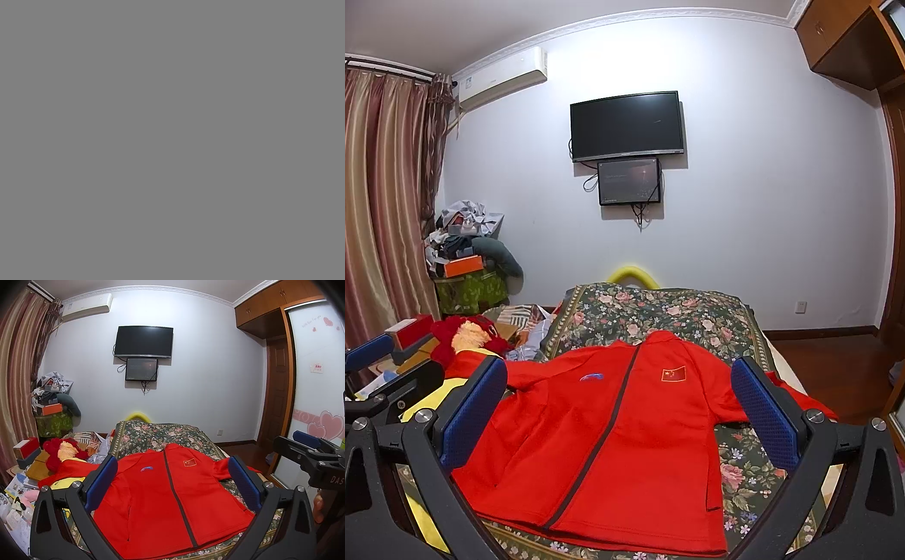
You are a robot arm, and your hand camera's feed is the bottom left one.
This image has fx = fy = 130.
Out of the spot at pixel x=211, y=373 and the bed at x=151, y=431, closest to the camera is the bed at x=151, y=431.
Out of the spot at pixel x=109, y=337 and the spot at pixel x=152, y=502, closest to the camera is the spot at pixel x=152, y=502.
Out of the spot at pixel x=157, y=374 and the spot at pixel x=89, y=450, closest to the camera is the spot at pixel x=89, y=450.
